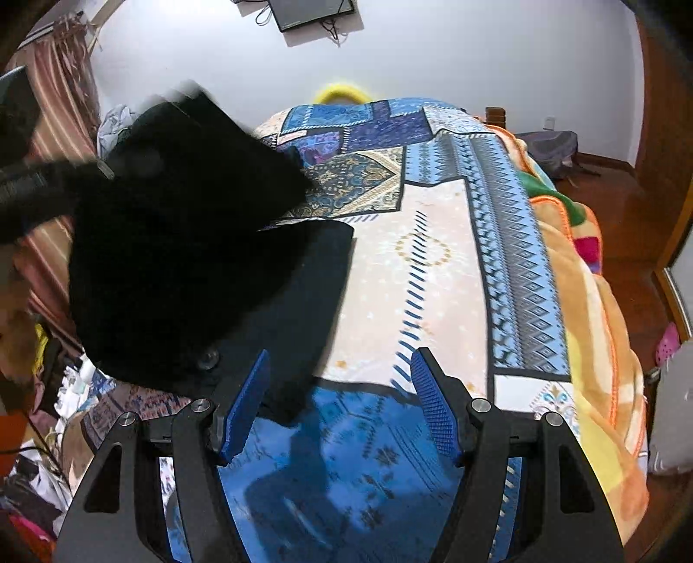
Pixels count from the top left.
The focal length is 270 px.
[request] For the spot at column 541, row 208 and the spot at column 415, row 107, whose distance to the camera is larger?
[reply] spot at column 415, row 107
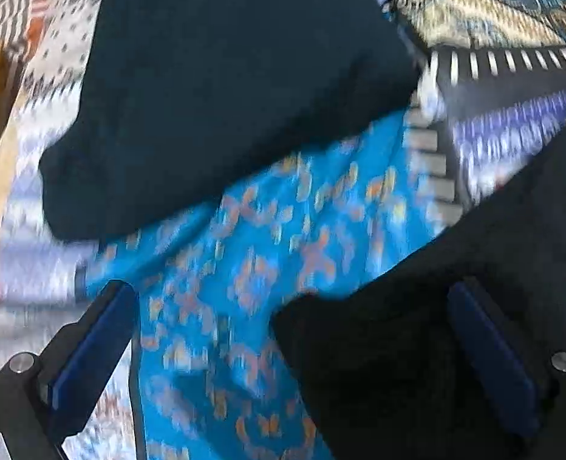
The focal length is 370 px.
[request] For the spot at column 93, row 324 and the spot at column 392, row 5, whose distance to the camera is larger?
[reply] spot at column 392, row 5
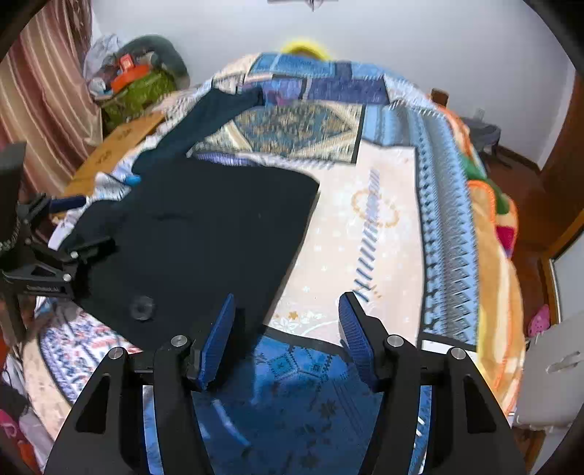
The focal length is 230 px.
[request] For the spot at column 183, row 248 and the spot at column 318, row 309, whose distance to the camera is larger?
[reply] spot at column 183, row 248
